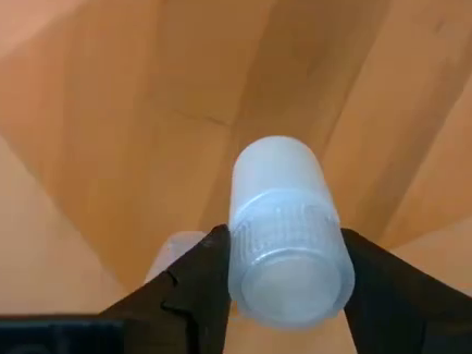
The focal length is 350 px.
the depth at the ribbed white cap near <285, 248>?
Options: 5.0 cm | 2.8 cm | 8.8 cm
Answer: 8.8 cm
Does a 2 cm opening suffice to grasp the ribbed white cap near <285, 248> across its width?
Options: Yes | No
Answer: No
